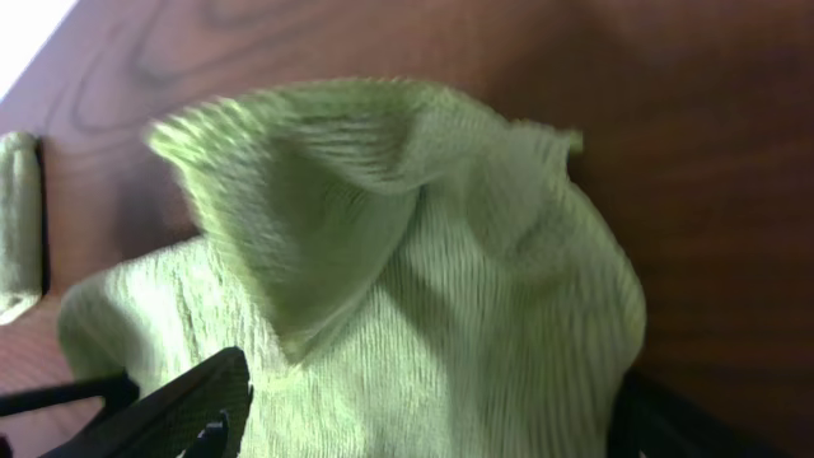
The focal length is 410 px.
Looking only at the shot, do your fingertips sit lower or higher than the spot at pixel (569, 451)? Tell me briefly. In the shot, the fingertips appear higher than the spot at pixel (569, 451).
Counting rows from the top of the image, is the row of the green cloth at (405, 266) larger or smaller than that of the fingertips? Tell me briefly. The row number is smaller for the green cloth at (405, 266).
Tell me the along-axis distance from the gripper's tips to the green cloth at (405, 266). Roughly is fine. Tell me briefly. Something like 3cm.
